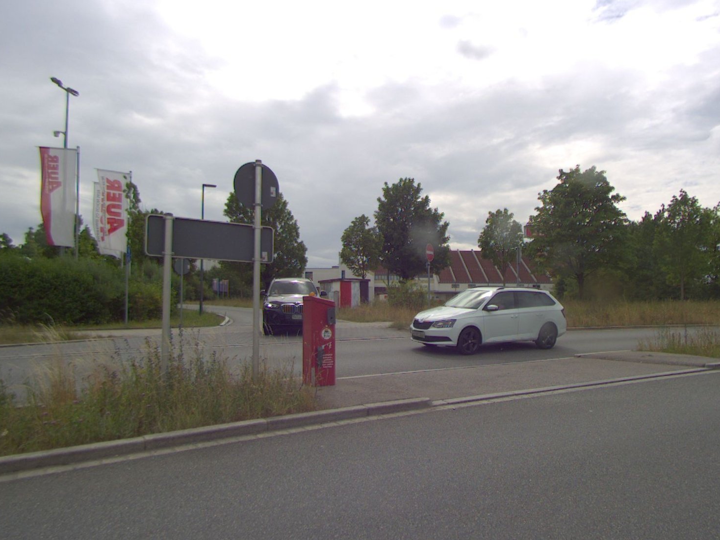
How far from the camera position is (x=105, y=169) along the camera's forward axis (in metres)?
24.5

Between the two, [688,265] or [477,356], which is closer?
[477,356]

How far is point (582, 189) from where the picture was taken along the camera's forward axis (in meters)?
38.8

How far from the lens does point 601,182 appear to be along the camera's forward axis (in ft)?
135

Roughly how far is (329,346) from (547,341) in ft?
26.5

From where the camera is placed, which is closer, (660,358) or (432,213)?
(660,358)

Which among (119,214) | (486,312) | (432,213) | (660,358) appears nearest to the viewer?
(660,358)

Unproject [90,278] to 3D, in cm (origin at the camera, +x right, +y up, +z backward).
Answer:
(-1001, -30, -1830)

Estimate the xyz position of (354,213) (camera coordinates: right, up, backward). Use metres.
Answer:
(-0.44, 4.61, -41.29)

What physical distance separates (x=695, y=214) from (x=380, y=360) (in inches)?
1288

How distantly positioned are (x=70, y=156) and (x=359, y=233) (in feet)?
73.7

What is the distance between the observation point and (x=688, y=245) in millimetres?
33198

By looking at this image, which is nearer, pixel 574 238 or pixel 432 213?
pixel 574 238

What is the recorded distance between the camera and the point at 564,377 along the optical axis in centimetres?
721

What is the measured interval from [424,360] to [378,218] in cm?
3799

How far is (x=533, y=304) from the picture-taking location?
1175 cm

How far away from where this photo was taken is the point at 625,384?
6.72 metres

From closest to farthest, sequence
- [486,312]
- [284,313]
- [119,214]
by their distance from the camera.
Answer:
[486,312] → [284,313] → [119,214]

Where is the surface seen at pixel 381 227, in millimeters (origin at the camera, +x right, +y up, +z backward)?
(2046, 3853, -45379)

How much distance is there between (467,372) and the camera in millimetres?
7634

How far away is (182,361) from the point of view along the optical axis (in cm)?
619

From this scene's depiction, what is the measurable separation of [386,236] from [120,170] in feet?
83.4

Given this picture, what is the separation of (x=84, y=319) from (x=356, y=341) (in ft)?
38.9
